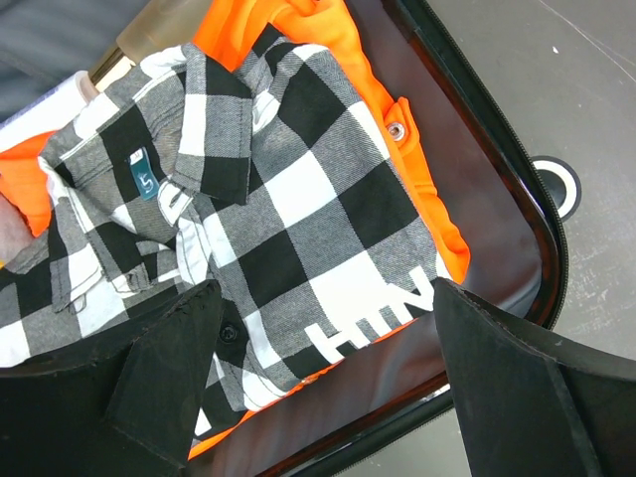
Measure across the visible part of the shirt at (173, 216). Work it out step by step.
Real span ≈ 23.5 cm
Opposite edges: (101, 94), (280, 398)
Span in the image = sqrt((280 - 101)^2 + (398 - 94)^2) = 353 px
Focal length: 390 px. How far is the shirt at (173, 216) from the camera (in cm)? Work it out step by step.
Distance = focal length * real span / span in the image = 390 * 23.5 / 353 = 26.0 cm
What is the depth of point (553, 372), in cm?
7.0
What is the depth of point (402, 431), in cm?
22.9
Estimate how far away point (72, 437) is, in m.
0.065
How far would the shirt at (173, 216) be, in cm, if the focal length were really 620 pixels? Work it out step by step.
Distance = focal length * real span / span in the image = 620 * 23.5 / 353 = 41.3 cm
